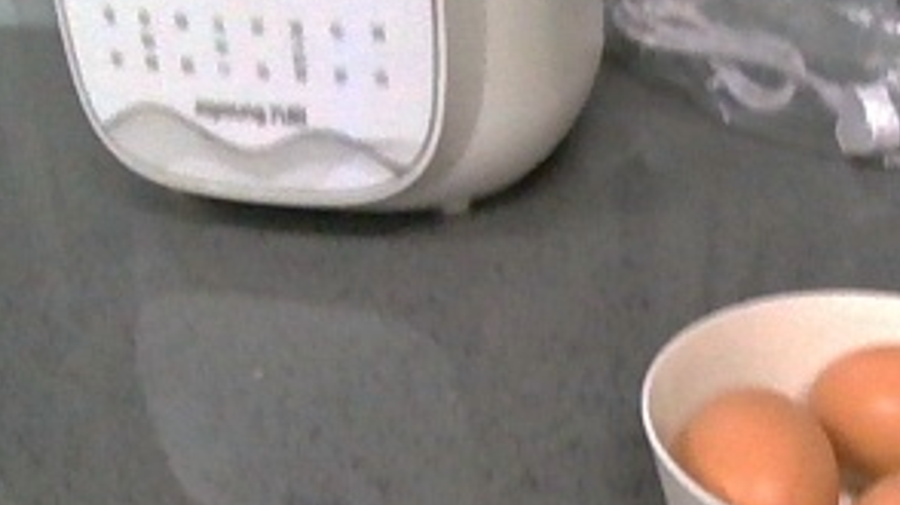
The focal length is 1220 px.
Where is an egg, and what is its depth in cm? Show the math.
Position in the image: (751, 445)
Edge pixels: (698, 410), (838, 503)
Span in the image = √((838 − 698)² + (503 − 410)²) = 168 px
Actual span ≈ 4.2 cm
Depth = focal length × actual span ÷ span in the image = 1220 × 4.2 ÷ 168 = 30.5 cm
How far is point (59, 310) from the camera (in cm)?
43.6
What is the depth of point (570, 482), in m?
0.35
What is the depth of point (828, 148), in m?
0.57
